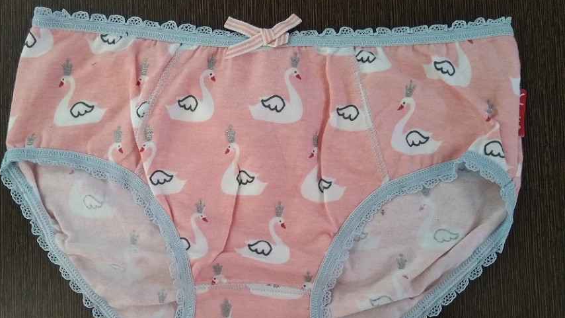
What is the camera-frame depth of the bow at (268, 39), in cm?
30.2
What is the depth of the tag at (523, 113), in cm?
30.6
